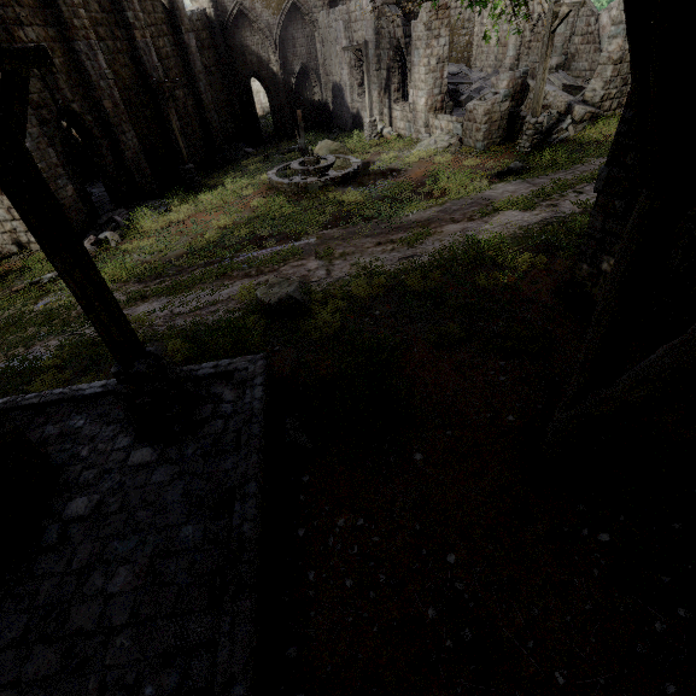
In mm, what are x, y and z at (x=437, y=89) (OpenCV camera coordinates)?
(4517, -13113, 19527)

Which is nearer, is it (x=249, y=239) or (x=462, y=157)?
(x=249, y=239)

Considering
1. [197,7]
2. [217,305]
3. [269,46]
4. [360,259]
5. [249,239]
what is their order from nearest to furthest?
[217,305], [360,259], [249,239], [197,7], [269,46]

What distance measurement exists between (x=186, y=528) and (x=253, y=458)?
1.13m

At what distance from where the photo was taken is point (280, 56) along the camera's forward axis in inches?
1129

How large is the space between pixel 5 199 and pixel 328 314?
47.8ft

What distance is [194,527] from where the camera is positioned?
4733 mm

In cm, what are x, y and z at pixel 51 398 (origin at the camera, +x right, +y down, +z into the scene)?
(-519, 88, 673)

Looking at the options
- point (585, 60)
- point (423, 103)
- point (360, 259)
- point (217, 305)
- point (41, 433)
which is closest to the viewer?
point (41, 433)

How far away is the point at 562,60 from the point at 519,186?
22.0 metres

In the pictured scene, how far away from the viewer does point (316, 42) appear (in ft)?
96.1

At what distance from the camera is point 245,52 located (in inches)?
1084

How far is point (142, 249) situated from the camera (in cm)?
1372

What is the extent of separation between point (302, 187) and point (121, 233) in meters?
7.51

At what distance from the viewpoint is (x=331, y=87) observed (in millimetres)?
30360

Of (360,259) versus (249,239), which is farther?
(249,239)

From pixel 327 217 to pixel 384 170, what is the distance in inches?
201

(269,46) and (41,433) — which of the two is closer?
(41,433)

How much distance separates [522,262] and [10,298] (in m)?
15.1

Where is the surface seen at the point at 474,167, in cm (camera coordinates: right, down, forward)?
(516, -741, 1575)

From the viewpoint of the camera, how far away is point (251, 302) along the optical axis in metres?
9.29

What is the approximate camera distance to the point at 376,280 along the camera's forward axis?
379 inches

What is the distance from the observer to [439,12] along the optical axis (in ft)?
57.9
